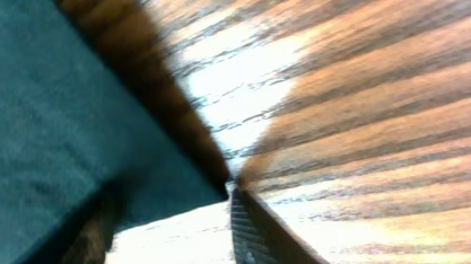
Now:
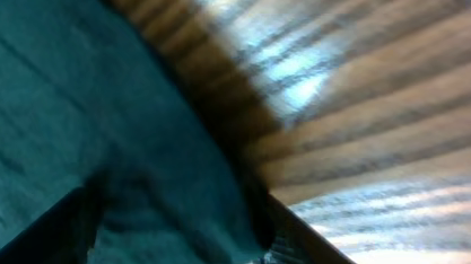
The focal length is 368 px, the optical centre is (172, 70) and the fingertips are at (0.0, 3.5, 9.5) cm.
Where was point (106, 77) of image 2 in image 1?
[21, 46]
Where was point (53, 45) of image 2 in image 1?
out of view
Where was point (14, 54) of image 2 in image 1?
out of view
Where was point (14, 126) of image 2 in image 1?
out of view
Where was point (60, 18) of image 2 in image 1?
out of view
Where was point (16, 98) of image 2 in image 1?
out of view
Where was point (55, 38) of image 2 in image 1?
out of view
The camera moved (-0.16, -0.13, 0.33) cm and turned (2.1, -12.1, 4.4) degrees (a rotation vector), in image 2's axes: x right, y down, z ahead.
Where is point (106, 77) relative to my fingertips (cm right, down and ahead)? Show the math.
Same point in image 1: (21, 46)
Lens distortion: small
With the camera's turn undone = (21, 46) rotated by (-2.1, 12.1, -4.4) degrees = (105, 69)
Shift in y = 69 - 77 = -8 px, too small to triangulate
Depth: about 8.0 cm
Right of the camera = (x - centre x) * depth / focal length = (106 - 172) * 8.0 / 368 = -1.4 cm
Down from the camera = (y - centre y) * depth / focal length = (77 - 70) * 8.0 / 368 = 0.2 cm
Offset = (right, down, depth) - fingertips = (-1.4, 0.2, 8.0) - (0.0, 3.5, 9.5) = (-1.4, -3.3, -1.5) cm
If I closed now, would that point be between the fingertips? no
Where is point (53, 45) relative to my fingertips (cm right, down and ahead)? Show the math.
Same point in image 1: out of view, so can't triangulate
Depth: about 8.0 cm
Right of the camera = (x - centre x) * depth / focal length = (53 - 172) * 8.0 / 368 = -2.6 cm
Down from the camera = (y - centre y) * depth / focal length = (45 - 70) * 8.0 / 368 = -0.5 cm
Offset = (right, down, depth) - fingertips = (-2.6, -0.5, 8.0) - (0.0, 3.5, 9.5) = (-2.6, -4.0, -1.5) cm
If I closed now, would that point be between the fingertips? no
